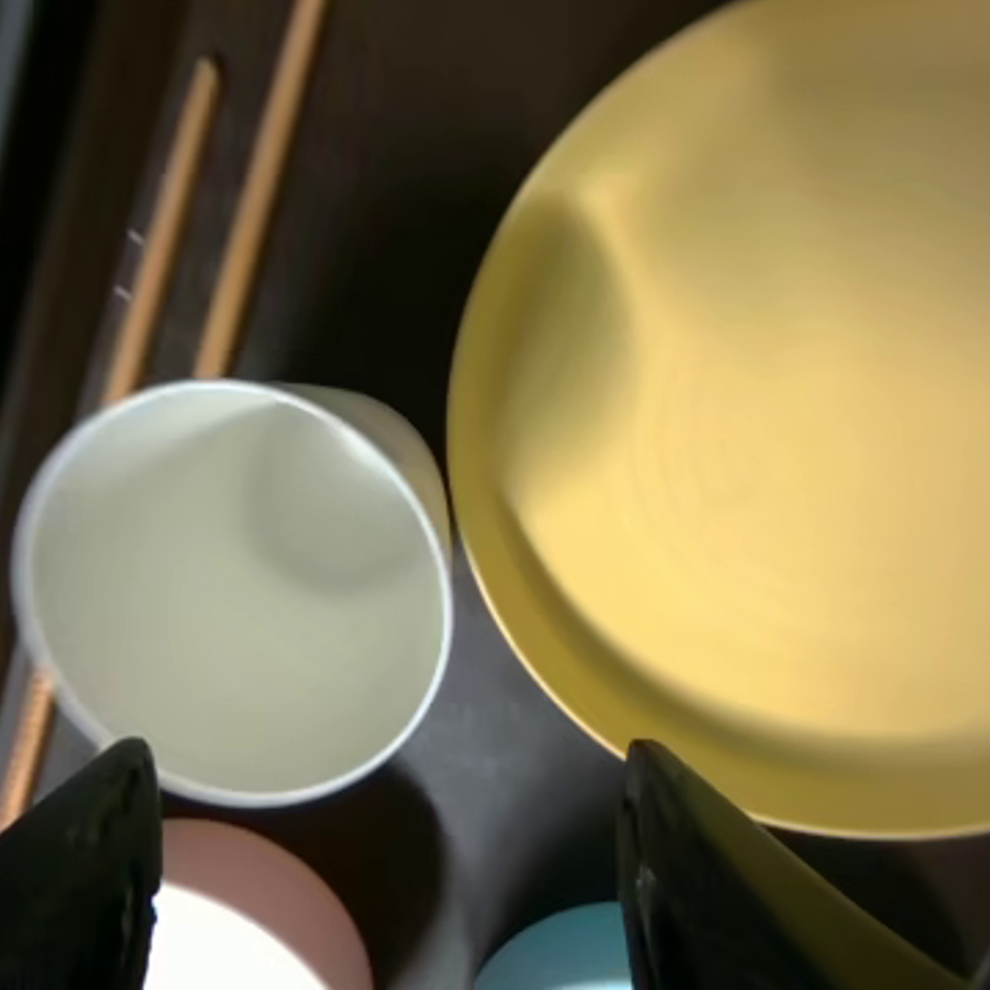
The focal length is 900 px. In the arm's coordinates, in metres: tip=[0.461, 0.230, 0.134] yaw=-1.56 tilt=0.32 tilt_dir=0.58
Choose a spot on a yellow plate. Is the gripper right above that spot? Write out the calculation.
Yellow plate: at (861, 423)
Spot straight below the gripper: (468, 559)
Error right in the image ≈ 0.088 m
Error up in the image ≈ 0.032 m
Image right, in the arm's axes = (cos(yaw), sin(yaw)) = (cos(-1.56), sin(-1.56)) = (0.011, -1.000)
Image up, in the arm's axes = (-sin(yaw), cos(yaw)) = (1.000, 0.011)
Move = error right × image right + error up × image up = 0.088 × (0.011, -1.000) + 0.032 × (1.000, 0.011) = (0.033, -0.088) m
Goal = tip + move = (0.461, 0.230) + (0.033, -0.088) = (0.494, 0.142) m
Distance to move = √(0.033² + (-0.088)²) = 0.094 m
Lined up (within 0.02 m)? 0.094 ≥ 0.02, so no
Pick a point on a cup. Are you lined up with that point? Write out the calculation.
Cup: at (235, 544)
Spot straight below the gripper: (468, 559)
Error right in the image ≈ -0.061 m
Error up in the image ≈ -0.002 m
Image right, in the arm's axes = (cos(yaw), sin(yaw)) = (cos(-1.56), sin(-1.56)) = (0.011, -1.000)
Image up, in the arm's axes = (-sin(yaw), cos(yaw)) = (1.000, 0.011)
Move = error right × image right + error up × image up = -0.061 × (0.011, -1.000) + (-0.002) × (1.000, 0.011) = (-0.003, 0.061) m
Goal = tip + move = (0.461, 0.230) + (-0.003, 0.061) = (0.458, 0.291) m
Distance to move = √((-0.003)² + 0.061²) = 0.061 m
Lined up (within 0.02 m)? 0.061 ≥ 0.02, so no
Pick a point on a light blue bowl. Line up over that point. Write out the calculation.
Light blue bowl: at (572, 944)
Spot straight below the gripper: (468, 559)
Error right in the image ≈ 0.028 m
Error up in the image ≈ -0.099 m
Image right, in the arm's axes = (cos(yaw), sin(yaw)) = (cos(-1.56), sin(-1.56)) = (0.011, -1.000)
Image up, in the arm's axes = (-sin(yaw), cos(yaw)) = (1.000, 0.011)
Move = error right × image right + error up × image up = 0.028 × (0.011, -1.000) + (-0.099) × (1.000, 0.011) = (-0.099, -0.029) m
Goal = tip + move = (0.461, 0.230) + (-0.099, -0.029) = (0.362, 0.201) m
Distance to move = √((-0.099)² + (-0.029)²) = 0.103 m
Lined up before moving (within 0.02 m)? 0.103 ≥ 0.02, so no
